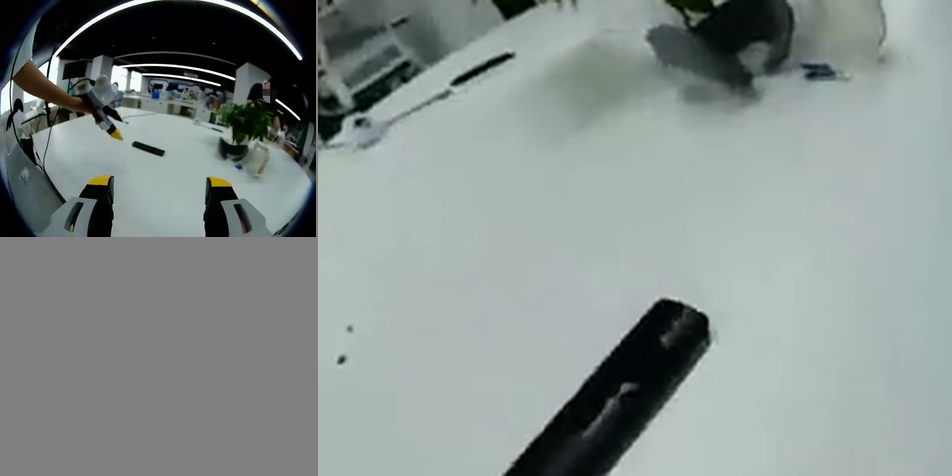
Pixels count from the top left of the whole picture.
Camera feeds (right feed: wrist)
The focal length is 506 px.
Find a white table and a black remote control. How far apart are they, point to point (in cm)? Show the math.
White table: pixel (926, 298), depth ≈ 23.8 cm
Black remote control: pixel (600, 417), depth ≈ 25.1 cm
Gap in the image plane ≈ 20.0 cm
Depth gap = 25.1 - 23.8 = 1.3 cm
Straight-line distance = sqrt(gap in the image plane^2 + depth gap^2) = sqrt(20.0^2 + 1.3^2) = 20.0 cm
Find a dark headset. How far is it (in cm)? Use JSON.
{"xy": [728, 37], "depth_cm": 47.1}
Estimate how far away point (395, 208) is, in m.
0.518
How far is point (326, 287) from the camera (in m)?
0.463
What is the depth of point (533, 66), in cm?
70.3
